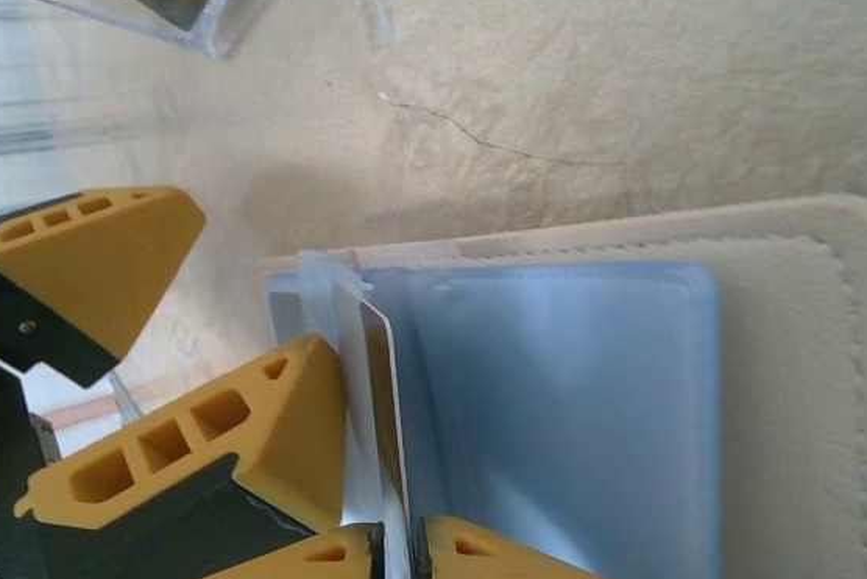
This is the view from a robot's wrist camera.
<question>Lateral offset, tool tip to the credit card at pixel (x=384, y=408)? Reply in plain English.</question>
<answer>Should be 0.4 cm left.</answer>
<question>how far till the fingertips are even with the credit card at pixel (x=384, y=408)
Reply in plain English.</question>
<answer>2.9 cm from the fingertips.</answer>
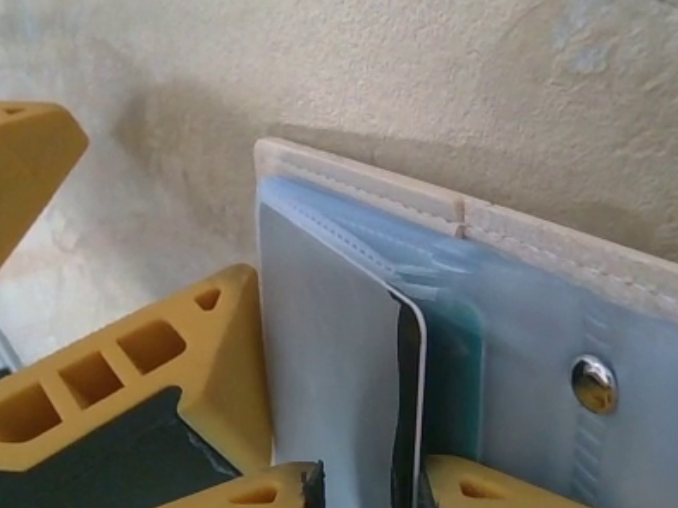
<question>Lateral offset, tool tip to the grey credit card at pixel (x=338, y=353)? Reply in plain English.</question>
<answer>Should be 0.6 cm left.</answer>
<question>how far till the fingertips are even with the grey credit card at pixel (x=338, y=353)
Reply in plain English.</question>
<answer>2.3 cm from the fingertips.</answer>
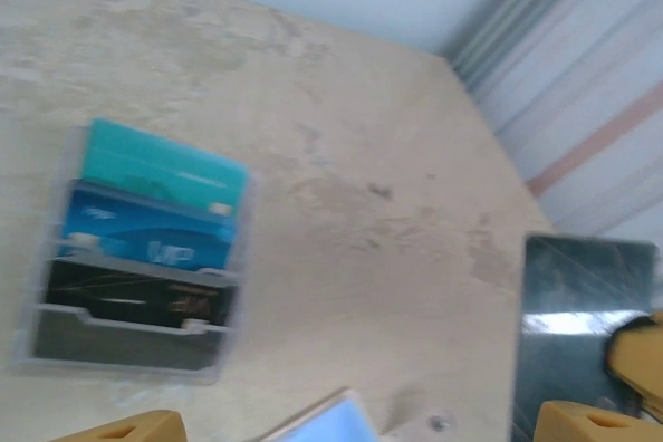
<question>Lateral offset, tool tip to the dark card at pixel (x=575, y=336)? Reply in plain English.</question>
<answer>Should be 8.2 cm right.</answer>
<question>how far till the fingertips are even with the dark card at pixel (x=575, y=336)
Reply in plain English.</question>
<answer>6.4 cm from the fingertips.</answer>
